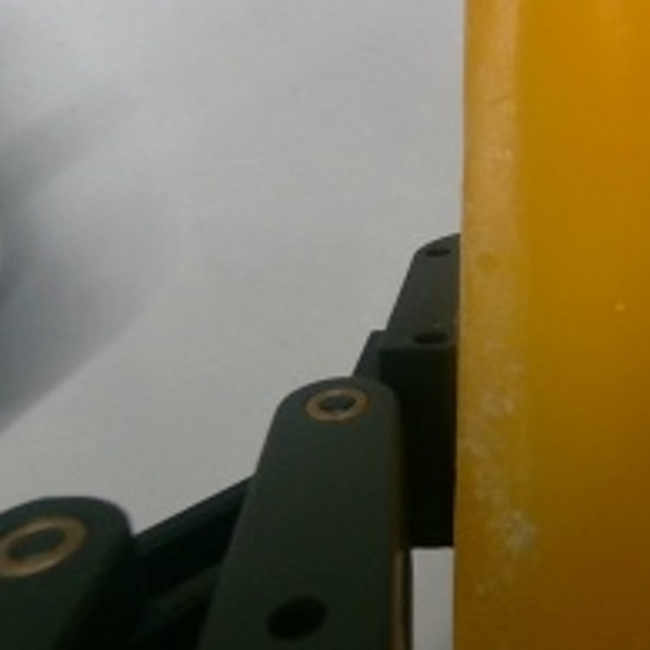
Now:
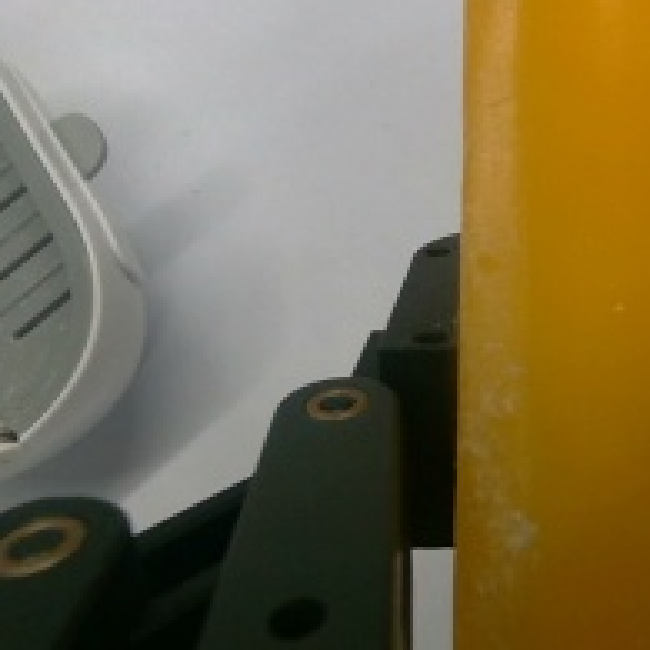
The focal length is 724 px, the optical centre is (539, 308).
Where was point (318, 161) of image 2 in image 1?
[208, 76]
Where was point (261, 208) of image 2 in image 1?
[144, 126]
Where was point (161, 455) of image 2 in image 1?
[32, 392]
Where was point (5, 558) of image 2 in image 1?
on the gripper
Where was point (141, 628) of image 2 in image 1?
on the gripper
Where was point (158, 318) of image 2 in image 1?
[28, 245]
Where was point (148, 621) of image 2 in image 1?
on the gripper
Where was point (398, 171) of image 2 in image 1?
[296, 87]
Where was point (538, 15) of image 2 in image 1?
moved
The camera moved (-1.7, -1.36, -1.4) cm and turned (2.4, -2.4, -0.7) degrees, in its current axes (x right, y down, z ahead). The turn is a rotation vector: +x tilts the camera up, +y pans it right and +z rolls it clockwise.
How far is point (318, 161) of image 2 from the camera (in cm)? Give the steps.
In image 1: (208, 76)
Lens distortion: small
Corrected for the turn = (208, 76) rotated by (-2.4, 2.4, 0.7) degrees = (250, 109)
Shift in x = 250 - 318 = -68 px
Pixels from centre = 250 - 539 = -289 px
Depth = (focal length * move right - pixels from centre * move ahead) / shift = (724 * (-1.7) - (-289) * (-1.4)) / (-68) = (-1230.8 - 404.6) / (-68) = -1635.4 / (-68) = 24.1 cm
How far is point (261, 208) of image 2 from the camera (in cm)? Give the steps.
In image 1: (144, 126)
Lens distortion: small
Corrected for the turn = (144, 126) rotated by (-2.4, 2.4, 0.7) degrees = (188, 157)
Shift in x = 188 - 261 = -73 px
Pixels from centre = 188 - 539 = -351 px
Depth = (focal length * move right - pixels from centre * move ahead) / shift = (724 * (-1.7) - (-351) * (-1.4)) / (-73) = (-1230.8 - 491.4) / (-73) = -1722.2 / (-73) = 23.6 cm
